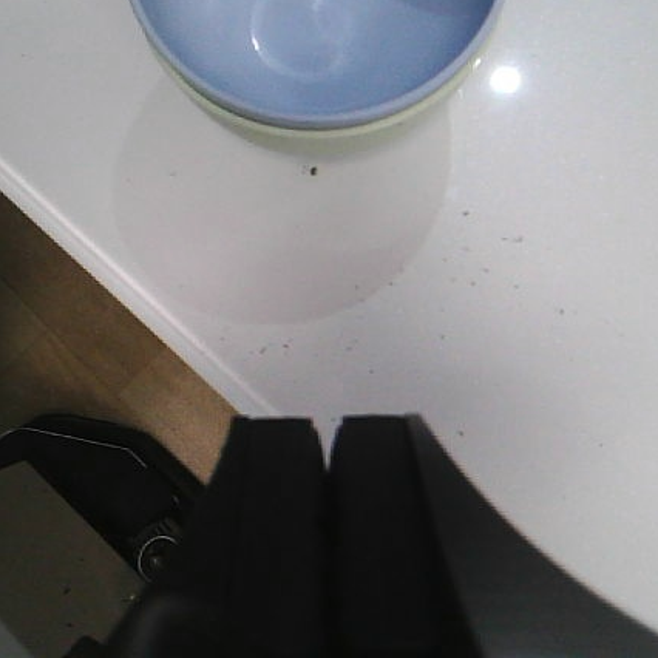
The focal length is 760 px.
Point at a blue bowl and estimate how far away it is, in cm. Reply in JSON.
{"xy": [303, 23], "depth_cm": 33.0}
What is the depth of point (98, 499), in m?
0.945
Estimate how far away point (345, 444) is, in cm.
10.6
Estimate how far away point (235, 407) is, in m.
0.296
